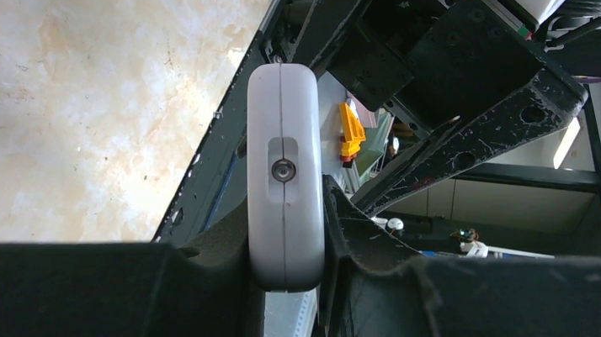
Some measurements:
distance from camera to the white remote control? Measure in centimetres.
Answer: about 7.8 cm
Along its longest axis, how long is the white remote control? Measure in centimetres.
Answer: about 5.1 cm
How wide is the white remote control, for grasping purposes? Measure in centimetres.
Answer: about 1.6 cm
